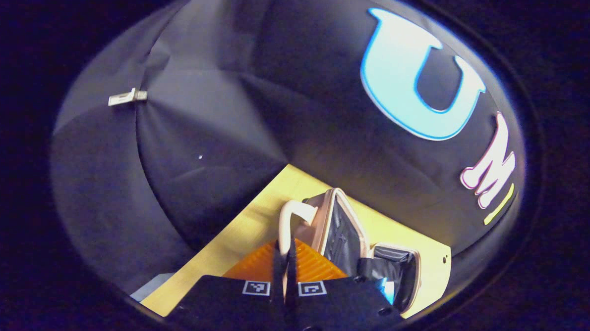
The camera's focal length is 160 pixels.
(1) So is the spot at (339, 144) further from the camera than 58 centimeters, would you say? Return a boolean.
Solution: false
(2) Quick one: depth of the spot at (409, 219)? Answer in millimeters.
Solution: 447 millimeters
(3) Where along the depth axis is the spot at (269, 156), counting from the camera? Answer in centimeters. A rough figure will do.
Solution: 50 centimeters
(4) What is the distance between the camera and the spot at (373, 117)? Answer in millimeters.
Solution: 292 millimeters
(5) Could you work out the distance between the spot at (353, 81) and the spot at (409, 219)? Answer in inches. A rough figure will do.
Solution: 22 inches
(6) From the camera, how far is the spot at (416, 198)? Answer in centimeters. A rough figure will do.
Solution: 38 centimeters
